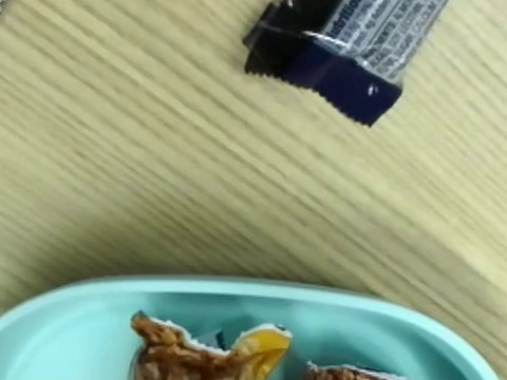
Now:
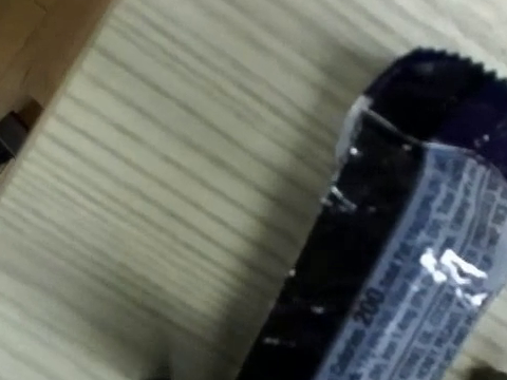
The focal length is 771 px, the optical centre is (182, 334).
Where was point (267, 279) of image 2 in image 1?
out of view
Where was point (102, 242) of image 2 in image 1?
out of view
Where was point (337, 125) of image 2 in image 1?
out of view
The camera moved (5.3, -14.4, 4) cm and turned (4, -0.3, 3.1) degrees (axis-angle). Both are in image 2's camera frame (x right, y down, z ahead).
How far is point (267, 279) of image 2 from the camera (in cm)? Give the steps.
Same point in image 1: out of view, so can't triangulate
Depth by eye ~ 15.8 cm
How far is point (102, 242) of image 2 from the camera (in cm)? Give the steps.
Same point in image 1: out of view, so can't triangulate
Depth by eye ~ 15.5 cm
